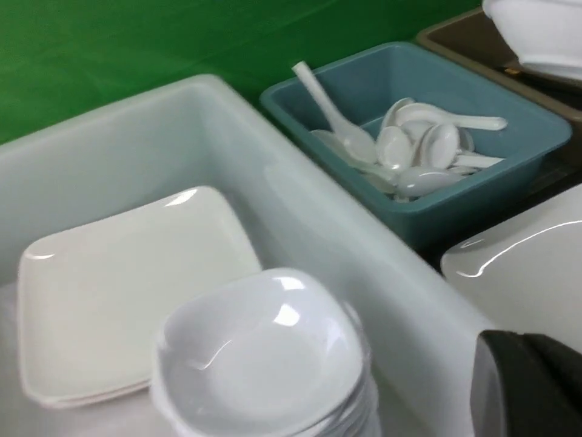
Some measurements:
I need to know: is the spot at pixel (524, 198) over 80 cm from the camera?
no
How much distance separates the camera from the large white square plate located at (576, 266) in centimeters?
approximately 51.0 cm
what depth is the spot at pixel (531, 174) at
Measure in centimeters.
approximately 55.5 cm
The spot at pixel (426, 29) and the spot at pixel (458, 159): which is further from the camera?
the spot at pixel (426, 29)
